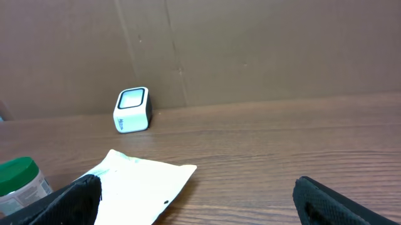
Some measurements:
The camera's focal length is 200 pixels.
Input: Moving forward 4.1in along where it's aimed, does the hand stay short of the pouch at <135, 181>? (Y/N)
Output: Y.
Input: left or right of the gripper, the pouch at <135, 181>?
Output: Pretty sure it's left.
